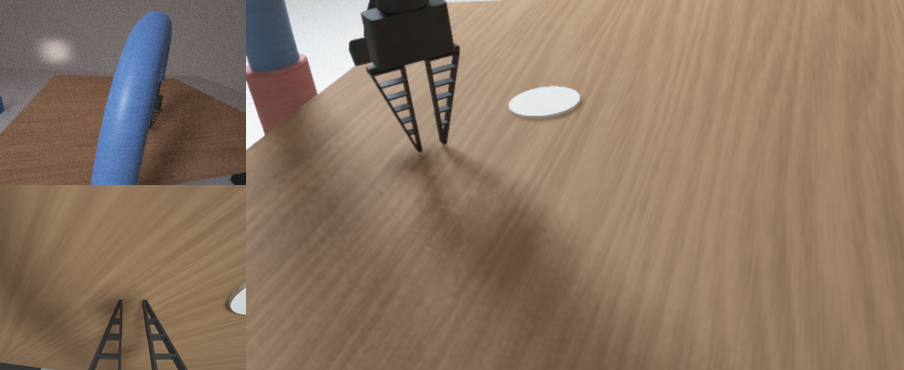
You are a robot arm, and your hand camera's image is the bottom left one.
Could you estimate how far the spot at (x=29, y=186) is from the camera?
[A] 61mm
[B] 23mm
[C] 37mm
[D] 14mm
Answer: A
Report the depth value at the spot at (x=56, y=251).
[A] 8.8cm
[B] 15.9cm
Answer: A
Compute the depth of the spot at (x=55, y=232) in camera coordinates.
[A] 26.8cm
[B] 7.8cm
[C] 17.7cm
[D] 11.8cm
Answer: B
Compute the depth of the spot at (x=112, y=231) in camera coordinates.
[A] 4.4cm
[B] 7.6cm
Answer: B
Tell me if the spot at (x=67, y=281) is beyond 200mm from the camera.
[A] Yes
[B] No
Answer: B
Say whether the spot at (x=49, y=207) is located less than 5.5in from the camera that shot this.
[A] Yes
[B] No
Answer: A
